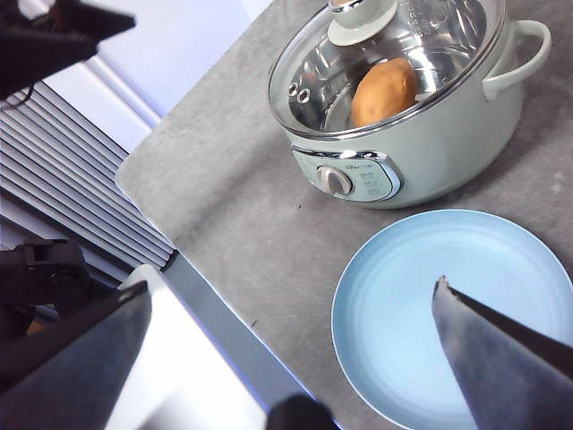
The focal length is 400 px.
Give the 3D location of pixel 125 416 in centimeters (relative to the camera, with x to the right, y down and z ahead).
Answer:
(-19.9, 24.0, 48.1)

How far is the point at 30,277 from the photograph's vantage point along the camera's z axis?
433 mm

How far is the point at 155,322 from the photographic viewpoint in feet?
1.777

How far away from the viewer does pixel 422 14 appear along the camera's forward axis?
0.428 m

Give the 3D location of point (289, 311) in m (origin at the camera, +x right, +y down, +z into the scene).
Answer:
(-0.004, 0.108, 0.446)

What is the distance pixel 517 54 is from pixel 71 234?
1544mm

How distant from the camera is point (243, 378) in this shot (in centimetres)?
43.4

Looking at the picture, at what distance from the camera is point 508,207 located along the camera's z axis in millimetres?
388

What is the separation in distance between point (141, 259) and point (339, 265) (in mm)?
1443

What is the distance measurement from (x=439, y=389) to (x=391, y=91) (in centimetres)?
27.7

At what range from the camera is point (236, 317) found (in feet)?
1.591

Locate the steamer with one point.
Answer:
(448, 143)

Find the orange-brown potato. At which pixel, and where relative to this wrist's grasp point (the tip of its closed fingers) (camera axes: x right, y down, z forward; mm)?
(385, 90), offset (93, -151, 274)

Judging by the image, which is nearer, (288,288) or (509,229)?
(509,229)

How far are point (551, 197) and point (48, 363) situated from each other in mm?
410

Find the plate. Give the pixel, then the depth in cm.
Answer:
(403, 309), 38.0 cm

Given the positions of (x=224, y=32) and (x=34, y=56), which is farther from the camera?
(x=224, y=32)

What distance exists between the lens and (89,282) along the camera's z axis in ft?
1.586

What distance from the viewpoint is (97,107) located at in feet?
4.567

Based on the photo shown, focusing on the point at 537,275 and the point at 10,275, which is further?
the point at 10,275
